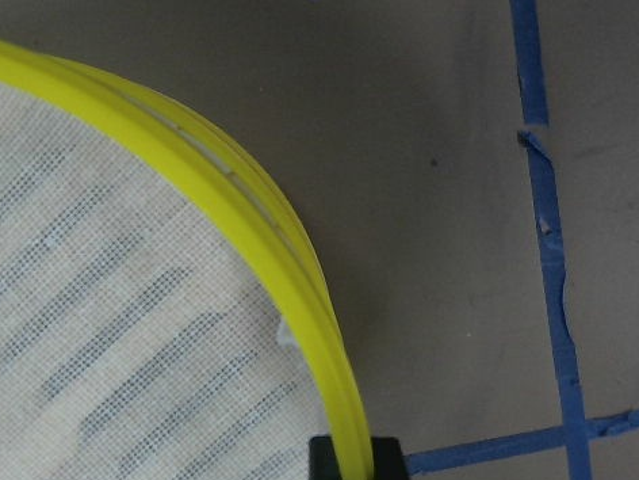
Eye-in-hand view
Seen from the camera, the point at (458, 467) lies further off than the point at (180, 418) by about 105 millimetres.
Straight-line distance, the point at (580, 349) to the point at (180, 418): 178 millimetres.
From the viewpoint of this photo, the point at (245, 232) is 119 millimetres away.
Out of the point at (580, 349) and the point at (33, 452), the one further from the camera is the point at (580, 349).
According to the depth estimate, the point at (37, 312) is 164 millimetres from the camera.
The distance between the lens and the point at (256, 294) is 157 millimetres.
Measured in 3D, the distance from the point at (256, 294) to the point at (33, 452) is 79 millimetres.
